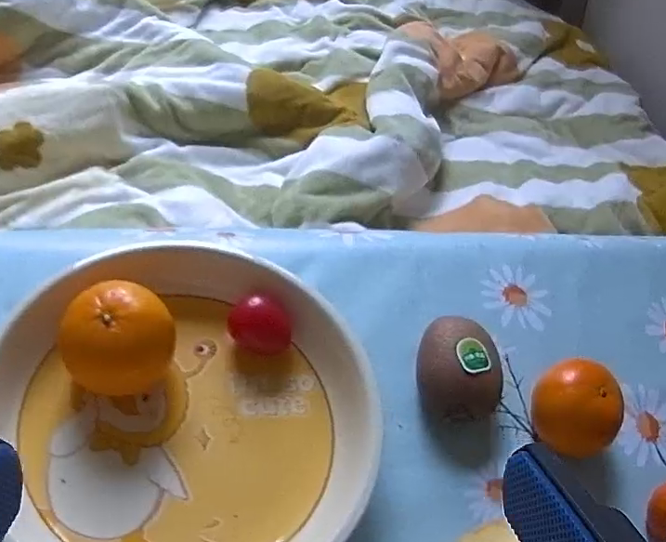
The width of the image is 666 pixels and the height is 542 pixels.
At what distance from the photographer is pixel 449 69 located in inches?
33.99

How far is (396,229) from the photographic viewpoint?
63.6 cm

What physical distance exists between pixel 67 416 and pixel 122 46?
2.226 ft

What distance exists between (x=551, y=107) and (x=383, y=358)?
2.461 feet

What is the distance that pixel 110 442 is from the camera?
26.1 cm

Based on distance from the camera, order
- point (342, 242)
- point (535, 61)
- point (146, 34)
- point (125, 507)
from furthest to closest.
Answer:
point (535, 61) → point (146, 34) → point (342, 242) → point (125, 507)

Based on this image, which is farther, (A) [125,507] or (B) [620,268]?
(B) [620,268]

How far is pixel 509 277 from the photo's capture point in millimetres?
391

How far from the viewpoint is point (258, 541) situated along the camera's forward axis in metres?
0.24

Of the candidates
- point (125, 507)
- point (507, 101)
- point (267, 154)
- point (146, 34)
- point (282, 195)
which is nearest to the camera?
point (125, 507)

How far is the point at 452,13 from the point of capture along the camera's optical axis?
1.08 meters

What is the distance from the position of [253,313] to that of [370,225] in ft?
1.08

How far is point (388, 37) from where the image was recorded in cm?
84.7

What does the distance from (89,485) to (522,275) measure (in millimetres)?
310

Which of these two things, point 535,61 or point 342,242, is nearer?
point 342,242

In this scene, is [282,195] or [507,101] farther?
[507,101]

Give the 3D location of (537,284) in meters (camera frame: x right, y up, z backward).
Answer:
(0.146, -0.009, -0.392)

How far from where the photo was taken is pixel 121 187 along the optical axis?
0.61 meters

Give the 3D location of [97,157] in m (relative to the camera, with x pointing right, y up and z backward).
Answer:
(-0.282, 0.139, -0.644)

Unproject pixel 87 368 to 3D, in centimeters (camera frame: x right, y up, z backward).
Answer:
(-11.3, -4.6, -24.7)

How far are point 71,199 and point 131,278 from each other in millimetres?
357

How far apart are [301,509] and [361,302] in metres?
0.14

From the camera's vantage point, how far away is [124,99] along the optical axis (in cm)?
66.7
